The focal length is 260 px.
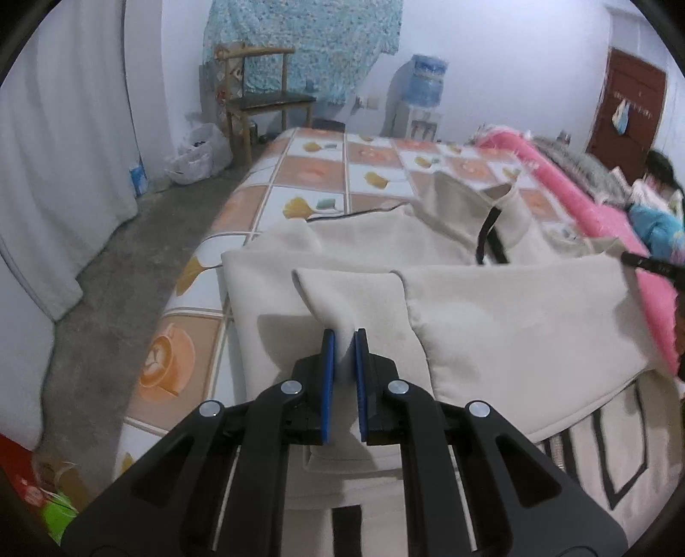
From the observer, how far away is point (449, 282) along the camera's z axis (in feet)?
0.66

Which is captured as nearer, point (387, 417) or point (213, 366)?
point (387, 417)

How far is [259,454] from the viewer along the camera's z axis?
0.164ft

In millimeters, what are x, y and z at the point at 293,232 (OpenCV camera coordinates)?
(-45, -36, 227)

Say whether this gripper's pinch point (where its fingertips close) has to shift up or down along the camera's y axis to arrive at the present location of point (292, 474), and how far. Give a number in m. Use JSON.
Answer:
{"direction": "down", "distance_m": 0.076}

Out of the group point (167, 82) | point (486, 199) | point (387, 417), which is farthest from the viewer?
point (167, 82)

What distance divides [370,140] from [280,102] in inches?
34.79

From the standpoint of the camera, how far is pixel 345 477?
4.38 inches

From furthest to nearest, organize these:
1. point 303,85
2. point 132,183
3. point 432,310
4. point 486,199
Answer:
1. point 303,85
2. point 132,183
3. point 486,199
4. point 432,310

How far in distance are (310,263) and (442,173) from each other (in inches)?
7.14

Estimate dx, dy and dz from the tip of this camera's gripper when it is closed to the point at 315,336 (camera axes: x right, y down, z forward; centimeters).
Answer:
(-1.7, 0.4, 2.6)

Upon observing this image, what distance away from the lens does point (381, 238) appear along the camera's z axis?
25.1 centimetres

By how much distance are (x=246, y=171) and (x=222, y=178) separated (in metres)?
0.15

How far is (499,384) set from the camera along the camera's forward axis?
0.490ft

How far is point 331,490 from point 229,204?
0.30 m

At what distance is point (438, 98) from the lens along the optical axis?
4.750 ft

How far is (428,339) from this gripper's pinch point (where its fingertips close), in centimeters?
6.7

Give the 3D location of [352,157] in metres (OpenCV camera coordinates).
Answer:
(0.013, -0.192, 0.407)

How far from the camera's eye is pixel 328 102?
155.8cm

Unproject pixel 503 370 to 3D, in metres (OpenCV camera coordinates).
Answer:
(0.116, 0.071, 0.157)

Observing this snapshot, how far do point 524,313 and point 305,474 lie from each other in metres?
0.21

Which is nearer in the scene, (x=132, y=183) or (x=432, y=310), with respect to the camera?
(x=432, y=310)

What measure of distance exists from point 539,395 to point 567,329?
92 millimetres

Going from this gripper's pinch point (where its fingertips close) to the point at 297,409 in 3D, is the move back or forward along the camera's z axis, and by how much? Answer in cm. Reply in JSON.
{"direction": "back", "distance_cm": 5.9}

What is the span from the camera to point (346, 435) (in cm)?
11.6

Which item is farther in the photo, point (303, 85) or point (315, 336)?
point (303, 85)

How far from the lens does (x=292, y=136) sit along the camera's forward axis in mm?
447
